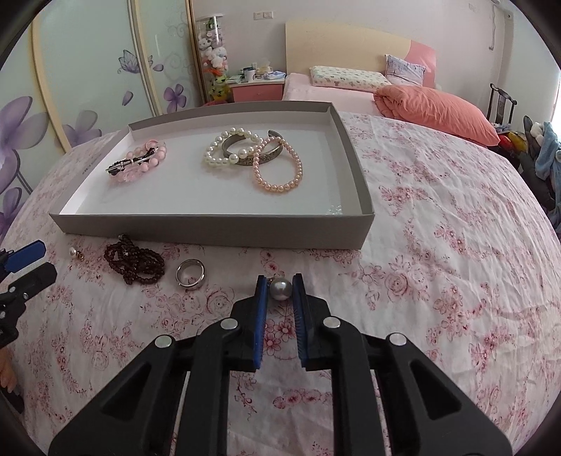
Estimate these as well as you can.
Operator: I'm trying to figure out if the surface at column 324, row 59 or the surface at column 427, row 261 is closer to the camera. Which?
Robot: the surface at column 427, row 261
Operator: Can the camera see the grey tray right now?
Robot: yes
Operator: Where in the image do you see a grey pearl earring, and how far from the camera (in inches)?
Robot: column 281, row 288, 4.7 inches
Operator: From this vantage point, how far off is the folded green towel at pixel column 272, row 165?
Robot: I can't spot any folded green towel.
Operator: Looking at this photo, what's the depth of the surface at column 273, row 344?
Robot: about 4.2 inches
